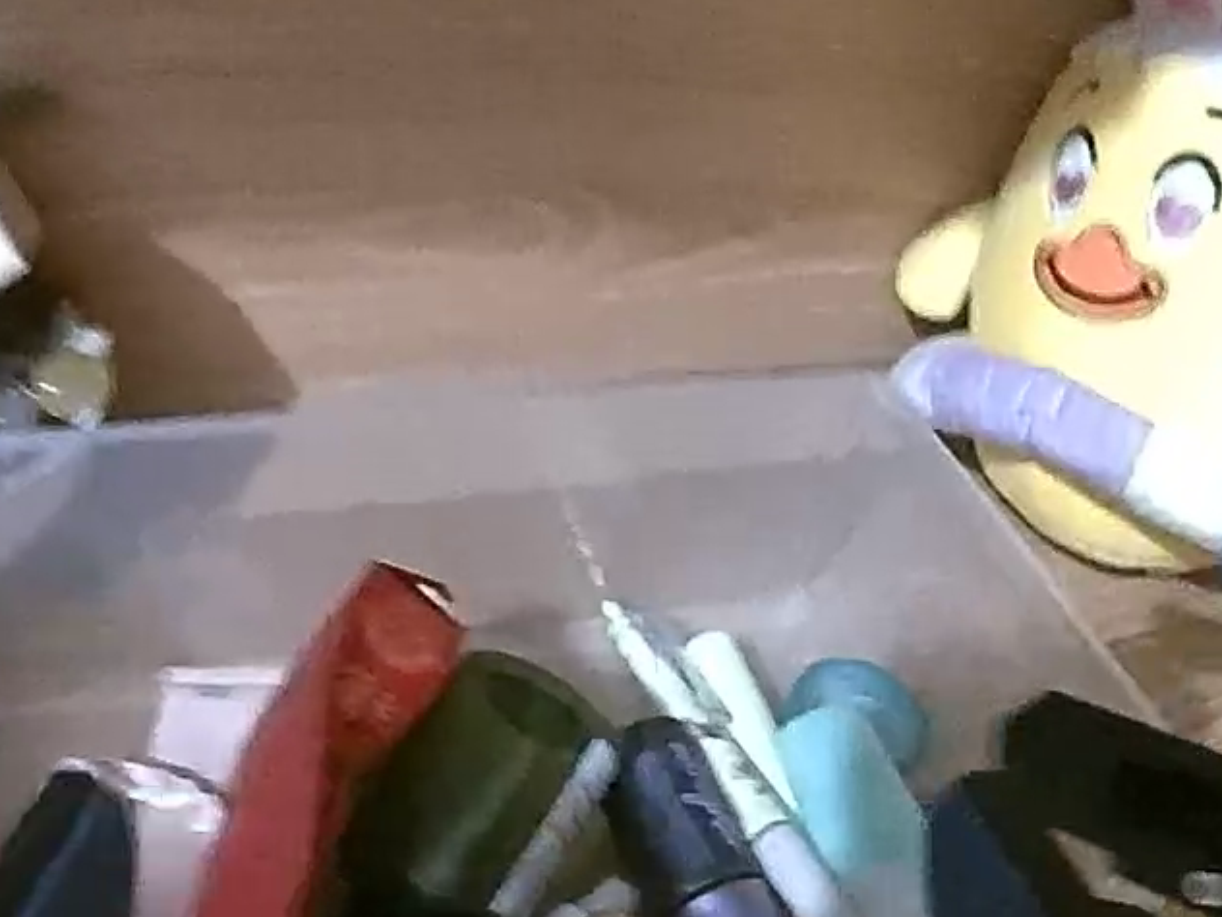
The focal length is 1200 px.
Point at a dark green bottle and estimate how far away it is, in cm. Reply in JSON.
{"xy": [476, 772], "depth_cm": 22.8}
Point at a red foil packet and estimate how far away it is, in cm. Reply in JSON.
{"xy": [302, 792], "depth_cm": 21.7}
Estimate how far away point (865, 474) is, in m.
0.317
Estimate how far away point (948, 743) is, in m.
0.288
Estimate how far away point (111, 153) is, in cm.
32.6
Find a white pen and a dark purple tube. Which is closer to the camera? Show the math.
White pen: pixel (677, 680), depth: about 29.8 cm
Dark purple tube: pixel (689, 830), depth: about 24.5 cm
Comparison: 24.5 < 29.8
Closer to the camera: dark purple tube
